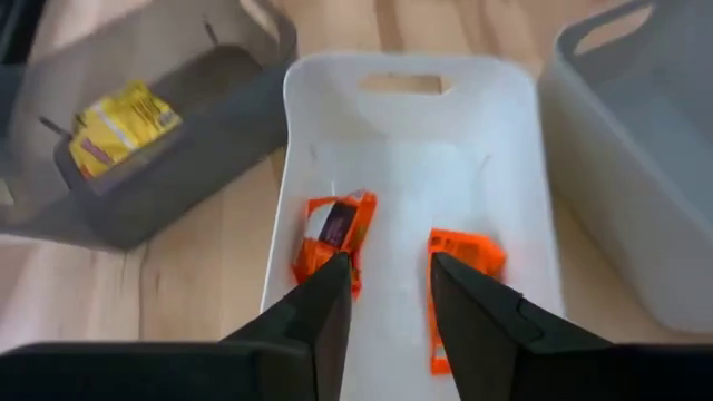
Quick check: fingertips to the dark grey tray near (212,90), along the approach axis, how far in mm? Leave out the unit.
Answer:
216
how much do i slide the jaws over and up or down so they're lined up on the dark grey tray near (212,90)
Report lengths in mm.
Answer:
left by 133, up by 42
Give the distance from the end effector fingertips to the white tray near (479,133). Report lengths in mm. Leave out the unit.
Answer:
173
I need to know whether the orange candy near (333,227) is less than 58 millimeters from the hand's fingertips. True or false?
Answer:
false
